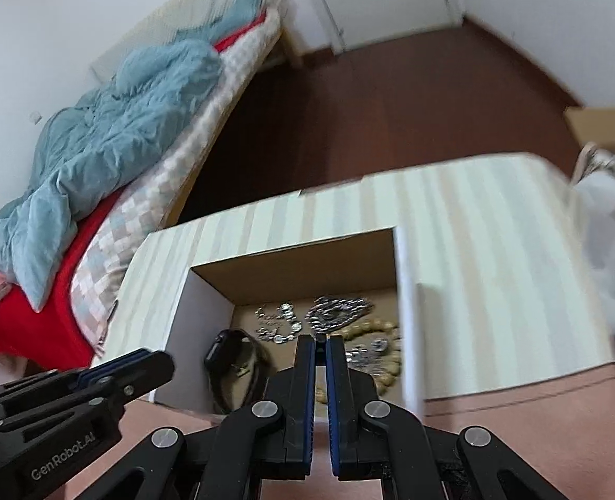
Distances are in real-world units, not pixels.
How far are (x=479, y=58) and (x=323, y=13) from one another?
1.071 meters

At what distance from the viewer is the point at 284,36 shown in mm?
1810

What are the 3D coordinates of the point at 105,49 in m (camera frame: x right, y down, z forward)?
(-1.632, -1.619, 1.839)

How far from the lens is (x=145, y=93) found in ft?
3.315

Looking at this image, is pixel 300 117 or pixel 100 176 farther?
pixel 300 117

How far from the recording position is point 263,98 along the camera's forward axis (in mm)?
1867

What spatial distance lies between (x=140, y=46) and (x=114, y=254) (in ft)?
7.226

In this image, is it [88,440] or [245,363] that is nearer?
[88,440]

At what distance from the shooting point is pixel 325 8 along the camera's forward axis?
66.78 inches

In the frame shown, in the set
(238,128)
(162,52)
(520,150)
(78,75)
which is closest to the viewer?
(520,150)

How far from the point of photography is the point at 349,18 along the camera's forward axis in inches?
68.72

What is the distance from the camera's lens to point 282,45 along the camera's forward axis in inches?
73.89

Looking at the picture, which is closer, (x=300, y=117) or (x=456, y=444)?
(x=456, y=444)

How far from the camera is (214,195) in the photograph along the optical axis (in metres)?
1.356

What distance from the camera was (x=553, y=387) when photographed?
15.4cm

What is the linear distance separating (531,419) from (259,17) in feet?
6.406

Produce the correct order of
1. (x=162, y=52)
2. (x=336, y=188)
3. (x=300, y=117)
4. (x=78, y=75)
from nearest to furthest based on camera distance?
(x=336, y=188) → (x=162, y=52) → (x=300, y=117) → (x=78, y=75)

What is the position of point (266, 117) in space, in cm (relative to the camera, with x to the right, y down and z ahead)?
(-22.7, -72.5, 165.9)

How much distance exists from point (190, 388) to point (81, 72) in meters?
3.015

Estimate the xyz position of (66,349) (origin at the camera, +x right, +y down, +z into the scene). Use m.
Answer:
(-0.517, 0.204, 0.526)

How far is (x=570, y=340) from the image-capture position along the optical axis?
0.166m

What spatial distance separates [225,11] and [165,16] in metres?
0.464

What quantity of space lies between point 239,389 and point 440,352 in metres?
0.166
